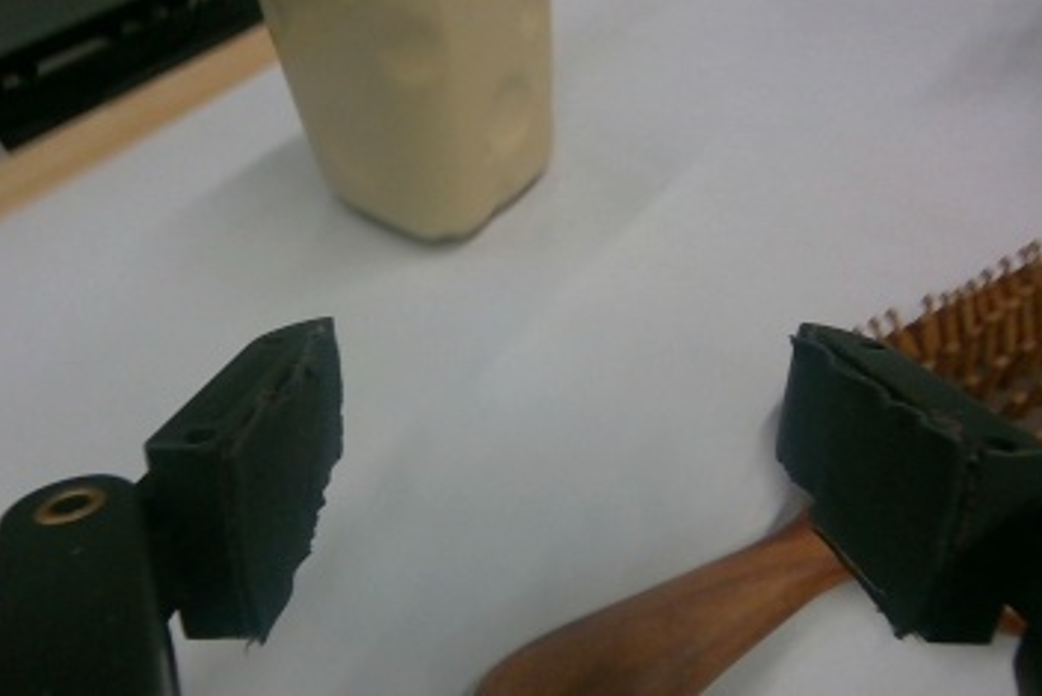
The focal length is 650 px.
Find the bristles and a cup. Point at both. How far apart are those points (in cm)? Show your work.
Bristles: at (1031, 327), depth ~ 17.9 cm
Cup: at (415, 105), depth ~ 21.1 cm
Gap in the image plane ~ 19.2 cm
Depth gap = 21.1 - 17.9 = 3.2 cm
Total distance = sqrt(gap in the image plane**2 + depth gap**2) = sqrt(19.2**2 + 3.2**2) = 19.5 cm
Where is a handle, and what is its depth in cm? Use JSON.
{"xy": [676, 620], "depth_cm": 15.0}
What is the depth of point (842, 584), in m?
0.169
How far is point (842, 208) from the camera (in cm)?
26.1
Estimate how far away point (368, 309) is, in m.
0.248
